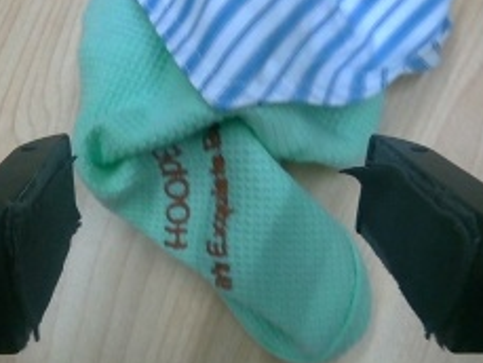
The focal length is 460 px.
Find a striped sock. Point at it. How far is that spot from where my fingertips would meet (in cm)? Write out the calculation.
Where the fingertips would meet: at (227, 199), depth: about 11.2 cm
Striped sock: at (285, 15), depth: about 14.6 cm
Ahead = object depth - fingertip depth = 14.6 - 11.2 = 3.4 cm
Right of the fingertips: about 2.2 cm
Down from the fingertips: about -5.7 cm
Distance = sqrt(ahead^2 + right^2 + down^2) = sqrt(3.4^2 + 2.2^2 + (-5.7)^2) = 7.0 cm
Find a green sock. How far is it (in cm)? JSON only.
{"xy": [235, 237], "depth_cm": 13.6}
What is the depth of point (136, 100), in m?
0.154
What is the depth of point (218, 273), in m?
0.140
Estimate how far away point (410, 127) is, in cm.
16.2
